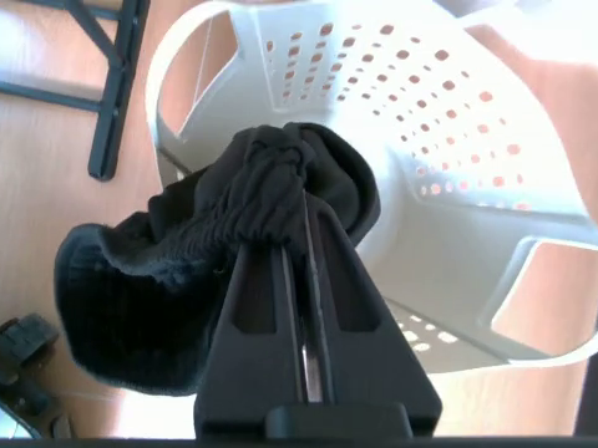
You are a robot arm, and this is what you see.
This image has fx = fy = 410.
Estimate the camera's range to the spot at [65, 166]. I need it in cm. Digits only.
66.8
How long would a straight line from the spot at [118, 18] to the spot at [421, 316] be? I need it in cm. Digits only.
67.2
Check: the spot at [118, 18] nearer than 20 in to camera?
nope
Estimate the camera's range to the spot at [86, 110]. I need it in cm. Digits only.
66.4
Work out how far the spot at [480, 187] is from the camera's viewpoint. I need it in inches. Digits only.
21.6
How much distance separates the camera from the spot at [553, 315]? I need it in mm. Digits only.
794
